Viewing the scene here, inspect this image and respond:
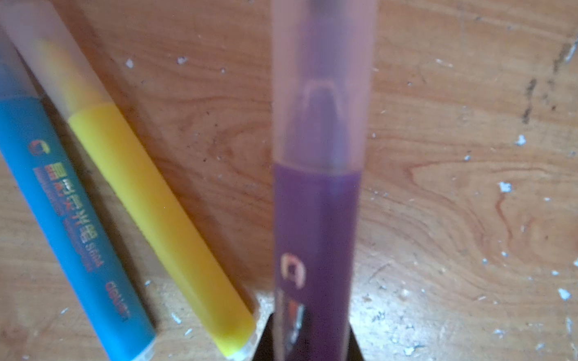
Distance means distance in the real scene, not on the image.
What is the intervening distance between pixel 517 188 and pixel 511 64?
47mm

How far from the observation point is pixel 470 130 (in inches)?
4.12

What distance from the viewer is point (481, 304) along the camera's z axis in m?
0.118

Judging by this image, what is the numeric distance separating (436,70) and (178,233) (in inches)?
4.35

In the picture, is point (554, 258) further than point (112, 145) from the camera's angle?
Yes

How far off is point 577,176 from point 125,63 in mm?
182

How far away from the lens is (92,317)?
4.04 inches

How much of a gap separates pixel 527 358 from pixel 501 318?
0.080 ft

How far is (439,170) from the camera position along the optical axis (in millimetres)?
107

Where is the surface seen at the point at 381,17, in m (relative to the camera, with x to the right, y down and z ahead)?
(0.034, -0.056, 0.098)

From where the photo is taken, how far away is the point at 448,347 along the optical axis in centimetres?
12.1

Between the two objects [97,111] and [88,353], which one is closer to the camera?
[97,111]

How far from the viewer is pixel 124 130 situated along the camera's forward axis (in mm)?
96

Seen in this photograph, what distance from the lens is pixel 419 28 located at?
9.8 centimetres

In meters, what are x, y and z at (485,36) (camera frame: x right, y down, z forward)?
(0.074, -0.051, 0.099)

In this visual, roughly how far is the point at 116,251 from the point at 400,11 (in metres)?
0.138

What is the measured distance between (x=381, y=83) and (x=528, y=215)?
8.1 cm

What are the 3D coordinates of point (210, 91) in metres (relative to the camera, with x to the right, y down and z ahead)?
(-0.029, -0.031, 0.102)

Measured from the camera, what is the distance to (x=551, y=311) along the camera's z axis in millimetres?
119

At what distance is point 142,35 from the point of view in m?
0.099

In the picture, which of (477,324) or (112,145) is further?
(477,324)
